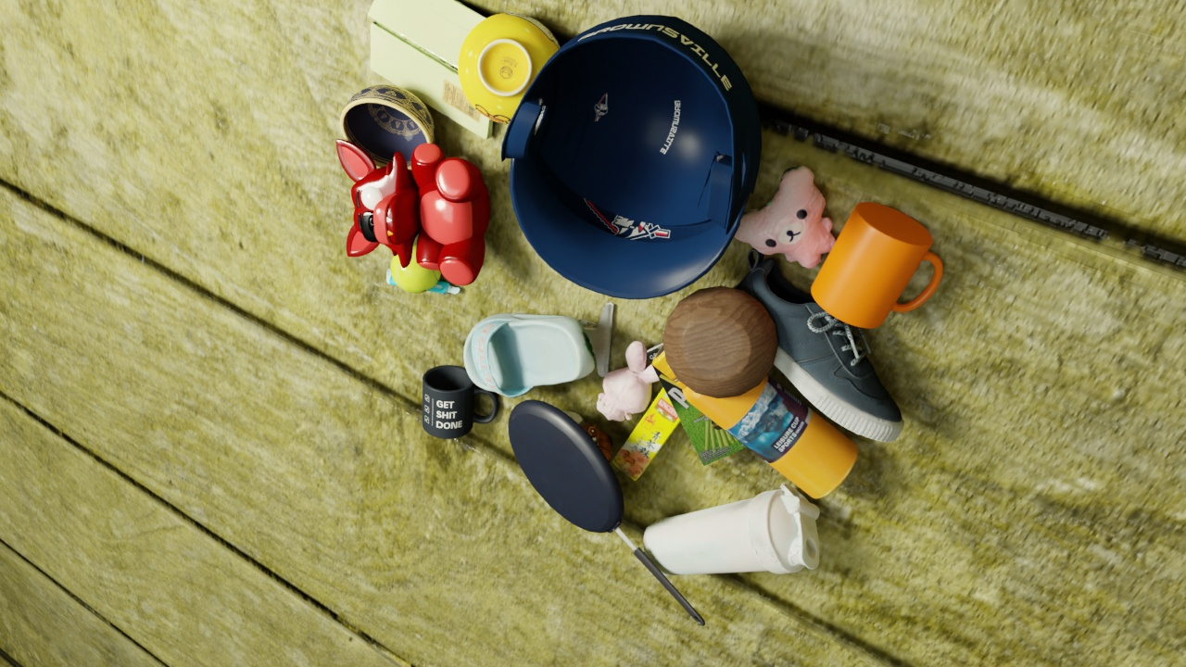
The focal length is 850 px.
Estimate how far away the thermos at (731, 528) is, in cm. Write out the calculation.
Edge pixels: (643, 546), (819, 511)
Physical size across the line of sight ≈ 21.6 cm
Apparent size = √((819 − 643)² + (546 − 511)²) = 179 px
Depth = focal length × physical size ÷ apparent size = 850 × 21.6 ÷ 179 = 102.6 cm
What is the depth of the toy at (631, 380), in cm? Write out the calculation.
Edge pixels: (645, 347), (597, 409)
Physical size across the line of sight ≈ 9.5 cm
Apparent size = √((645 − 597)² + (409 − 347)²) = 78 px
Depth = focal length × physical size ÷ apparent size = 850 × 9.5 ÷ 78 = 103.5 cm
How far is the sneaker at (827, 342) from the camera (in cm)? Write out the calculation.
Edge pixels: (745, 275), (901, 431)
Physical size across the line of sight ≈ 22.7 cm
Apparent size = √((901 − 745)² + (431 − 275)²) = 221 px
Depth = focal length × physical size ÷ apparent size = 850 × 22.7 ÷ 221 = 87.3 cm
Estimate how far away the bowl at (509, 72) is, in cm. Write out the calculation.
Edge pixels: (533, 18), (473, 107)
Physical size across the line of sight ≈ 11.4 cm
Apparent size = √((533 − 473)² + (107 − 18)²) = 107 px
Depth = focal length × physical size ÷ apparent size = 850 × 11.4 ÷ 107 = 90.6 cm
